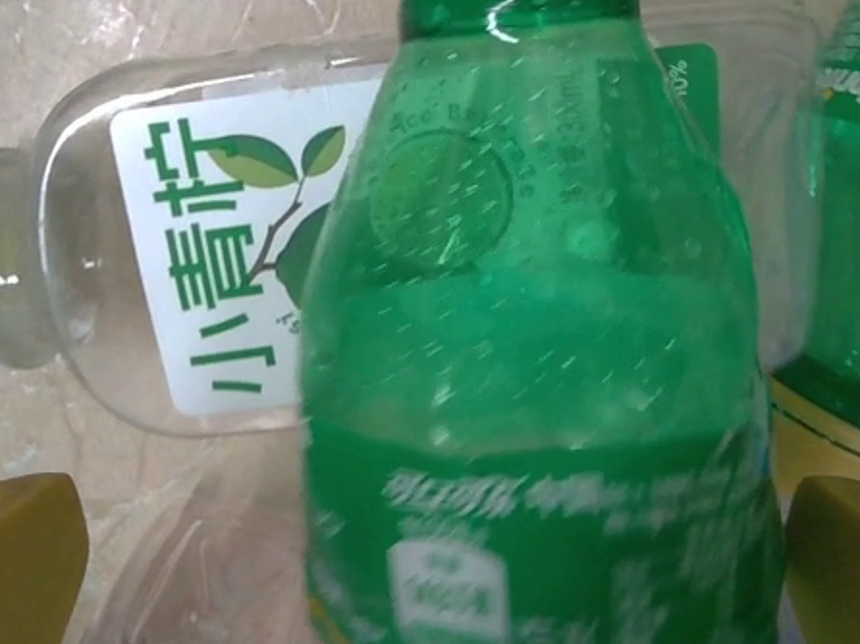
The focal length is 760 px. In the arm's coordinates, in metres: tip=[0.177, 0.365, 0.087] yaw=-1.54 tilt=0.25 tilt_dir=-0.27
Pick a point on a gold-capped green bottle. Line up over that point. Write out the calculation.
Gold-capped green bottle: at (529, 357)
Spot straight below the gripper: (432, 510)
Error right in the picture ≈ 0.008 m
Error up in the picture ≈ 0.028 m
Picture right, in the arm's axes = (cos(yaw), sin(yaw)) = (cos(-1.54), sin(-1.54)) = (0.031, -1.000)
Picture up, in the arm's axes = (-sin(yaw), cos(yaw)) = (1.000, 0.031)
Move = error right × picture right + error up × picture up = 0.008 × (0.031, -1.000) + 0.028 × (1.000, 0.031) = (0.028, -0.007) m
Goal = tip + move = (0.177, 0.365) + (0.028, -0.007) = (0.205, 0.358) m
Length of the move = √(0.028² + (-0.007)²) = 0.029 m
Lined up already (within 0.02 m)? 0.029 ≥ 0.02, so no
